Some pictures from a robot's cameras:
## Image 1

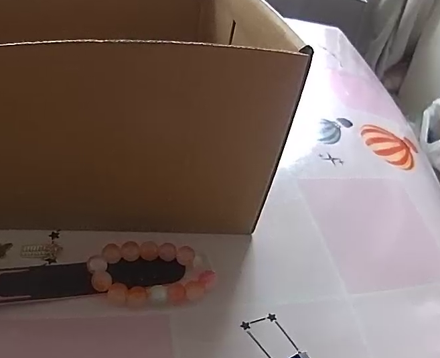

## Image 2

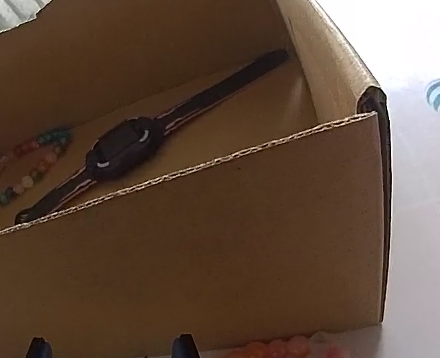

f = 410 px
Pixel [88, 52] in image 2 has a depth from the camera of 31.7 cm.
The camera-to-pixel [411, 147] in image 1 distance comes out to 36.4 cm.
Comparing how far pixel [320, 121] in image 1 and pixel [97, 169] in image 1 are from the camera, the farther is pixel [320, 121] in image 1.
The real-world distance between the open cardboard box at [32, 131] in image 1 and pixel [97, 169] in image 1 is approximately 3.7 cm.
